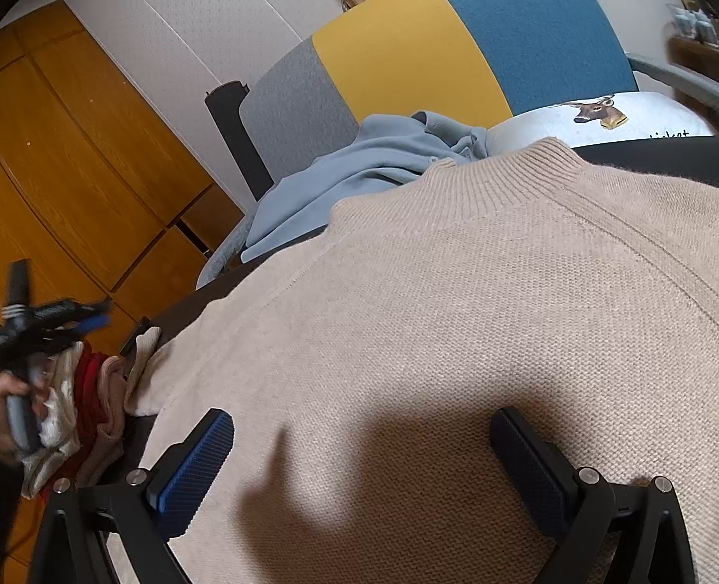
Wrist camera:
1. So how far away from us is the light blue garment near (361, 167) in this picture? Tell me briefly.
The light blue garment near (361, 167) appears at a camera distance of 60.1 centimetres.
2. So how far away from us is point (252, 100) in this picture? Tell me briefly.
Point (252, 100) appears at a camera distance of 84.6 centimetres.
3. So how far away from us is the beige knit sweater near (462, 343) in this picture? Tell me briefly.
The beige knit sweater near (462, 343) appears at a camera distance of 13.1 centimetres.
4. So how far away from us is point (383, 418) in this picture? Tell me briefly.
Point (383, 418) appears at a camera distance of 12.6 centimetres.
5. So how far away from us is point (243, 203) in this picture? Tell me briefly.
Point (243, 203) appears at a camera distance of 147.1 centimetres.
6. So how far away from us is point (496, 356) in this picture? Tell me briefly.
Point (496, 356) appears at a camera distance of 11.6 centimetres.
